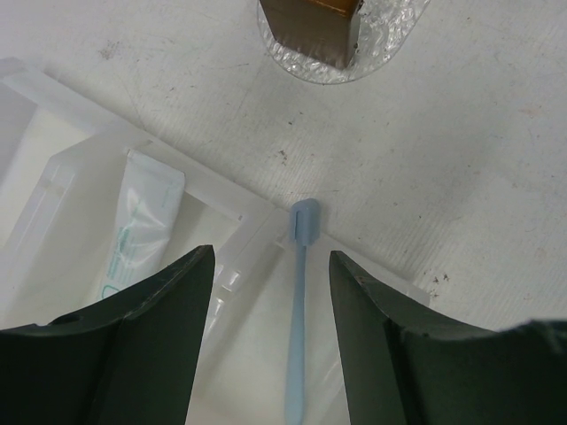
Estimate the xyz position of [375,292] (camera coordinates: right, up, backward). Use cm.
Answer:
(2.5, -2.1, -9.5)

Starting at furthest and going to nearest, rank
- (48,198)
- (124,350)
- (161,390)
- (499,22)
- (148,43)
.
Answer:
1. (148,43)
2. (499,22)
3. (48,198)
4. (161,390)
5. (124,350)

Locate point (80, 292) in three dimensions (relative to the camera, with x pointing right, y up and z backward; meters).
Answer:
(-0.168, -0.063, -0.288)

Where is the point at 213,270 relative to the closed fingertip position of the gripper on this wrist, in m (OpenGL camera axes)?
(-0.026, -0.007, -0.006)

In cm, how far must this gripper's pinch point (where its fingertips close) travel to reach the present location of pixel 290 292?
13.0

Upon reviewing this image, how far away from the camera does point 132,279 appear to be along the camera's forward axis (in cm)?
25.0

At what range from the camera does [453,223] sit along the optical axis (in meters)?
0.26

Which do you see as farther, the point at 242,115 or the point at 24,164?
the point at 24,164

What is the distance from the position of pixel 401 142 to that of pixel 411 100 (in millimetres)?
32

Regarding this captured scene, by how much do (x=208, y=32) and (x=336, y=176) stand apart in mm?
154

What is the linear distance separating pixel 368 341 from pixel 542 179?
0.781ft

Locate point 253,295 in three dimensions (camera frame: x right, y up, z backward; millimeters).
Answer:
(-22, -62, -276)

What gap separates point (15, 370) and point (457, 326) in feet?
0.26

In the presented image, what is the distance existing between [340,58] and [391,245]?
0.14 metres

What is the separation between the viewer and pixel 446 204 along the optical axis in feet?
0.84

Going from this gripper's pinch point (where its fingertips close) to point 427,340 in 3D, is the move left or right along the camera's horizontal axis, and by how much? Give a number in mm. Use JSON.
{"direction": "right", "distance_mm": 28}

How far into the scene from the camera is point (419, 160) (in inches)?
10.09

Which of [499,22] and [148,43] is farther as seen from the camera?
[148,43]

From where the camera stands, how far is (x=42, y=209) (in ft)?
0.70

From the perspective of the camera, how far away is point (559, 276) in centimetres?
24.6

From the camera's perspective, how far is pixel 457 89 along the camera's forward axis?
0.25m

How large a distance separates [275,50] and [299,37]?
0.133 feet

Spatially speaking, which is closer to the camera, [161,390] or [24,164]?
[161,390]

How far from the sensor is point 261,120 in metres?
0.27

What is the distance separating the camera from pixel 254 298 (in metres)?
0.28

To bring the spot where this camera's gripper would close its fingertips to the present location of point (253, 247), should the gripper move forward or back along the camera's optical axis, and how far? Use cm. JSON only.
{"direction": "forward", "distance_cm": 6.8}

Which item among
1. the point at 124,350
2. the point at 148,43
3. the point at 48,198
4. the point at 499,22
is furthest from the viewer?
the point at 148,43
